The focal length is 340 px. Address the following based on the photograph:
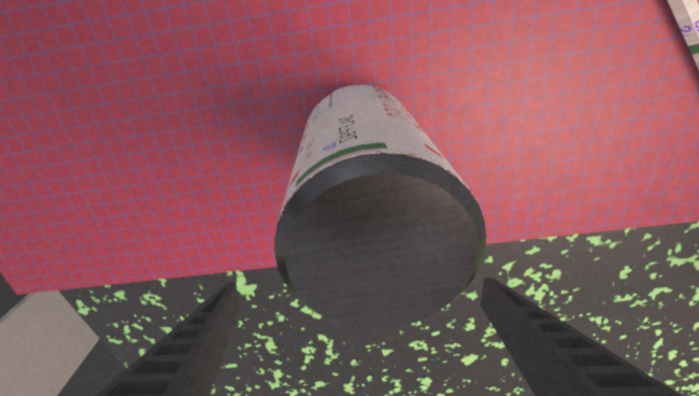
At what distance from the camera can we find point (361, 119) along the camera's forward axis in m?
0.126

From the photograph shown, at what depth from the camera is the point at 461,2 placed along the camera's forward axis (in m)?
0.181

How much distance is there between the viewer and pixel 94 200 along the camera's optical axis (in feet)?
0.740

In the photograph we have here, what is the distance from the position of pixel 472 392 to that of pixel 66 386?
84.30 inches

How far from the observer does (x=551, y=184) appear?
23.3 centimetres

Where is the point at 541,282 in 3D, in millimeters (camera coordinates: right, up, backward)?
(147, -64, -272)

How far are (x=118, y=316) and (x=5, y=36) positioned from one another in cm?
21.3

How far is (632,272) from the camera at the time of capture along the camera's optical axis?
27.0 cm

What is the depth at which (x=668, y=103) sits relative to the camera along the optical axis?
0.691 feet

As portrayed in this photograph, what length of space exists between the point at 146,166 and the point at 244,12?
116mm

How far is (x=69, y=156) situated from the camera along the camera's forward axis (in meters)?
0.210

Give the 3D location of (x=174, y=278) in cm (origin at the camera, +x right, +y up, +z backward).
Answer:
(-13.7, -6.2, -25.9)

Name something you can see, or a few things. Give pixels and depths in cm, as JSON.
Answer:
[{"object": "pencil", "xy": [689, 19], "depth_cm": 18.2}, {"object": "can", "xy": [375, 216], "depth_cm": 9.7}]

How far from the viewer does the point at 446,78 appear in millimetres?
198
